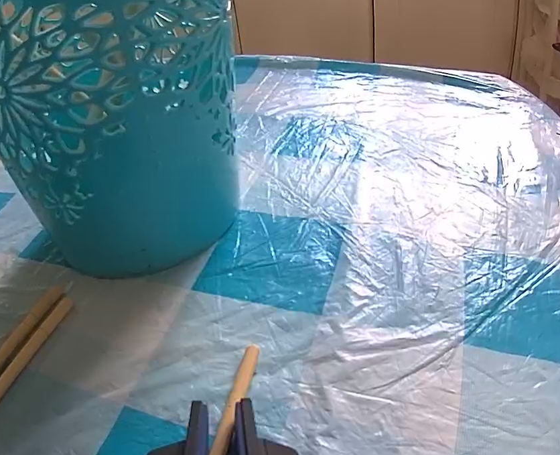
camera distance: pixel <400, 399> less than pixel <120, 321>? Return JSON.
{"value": true}
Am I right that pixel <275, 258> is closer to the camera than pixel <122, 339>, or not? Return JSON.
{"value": false}
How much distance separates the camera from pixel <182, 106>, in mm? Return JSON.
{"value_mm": 138}
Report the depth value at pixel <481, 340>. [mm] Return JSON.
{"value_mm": 137}
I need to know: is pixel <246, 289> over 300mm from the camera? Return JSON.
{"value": false}
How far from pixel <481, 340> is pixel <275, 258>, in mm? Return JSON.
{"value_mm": 91}
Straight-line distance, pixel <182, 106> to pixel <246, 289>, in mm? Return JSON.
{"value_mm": 76}
